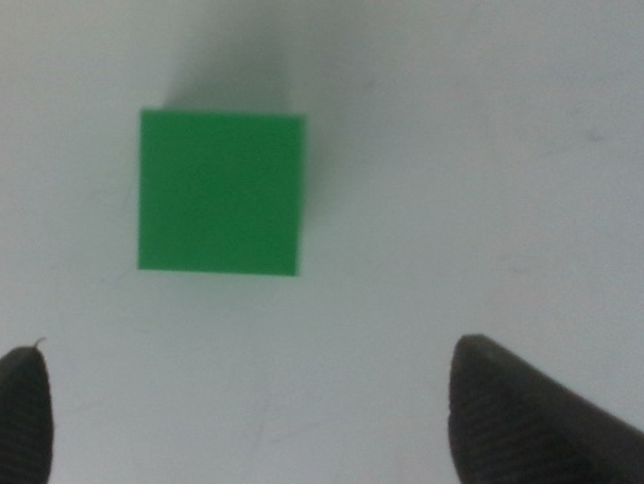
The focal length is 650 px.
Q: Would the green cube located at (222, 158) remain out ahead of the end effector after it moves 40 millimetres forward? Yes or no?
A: Yes
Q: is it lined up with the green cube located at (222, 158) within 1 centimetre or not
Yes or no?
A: No
